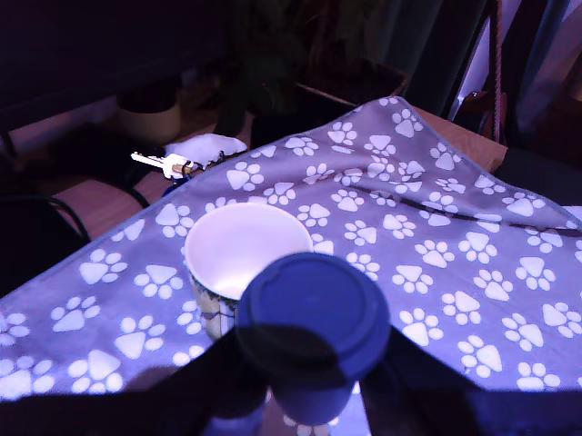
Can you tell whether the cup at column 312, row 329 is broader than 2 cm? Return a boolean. True
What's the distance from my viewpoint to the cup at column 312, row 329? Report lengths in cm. 9.1 cm.
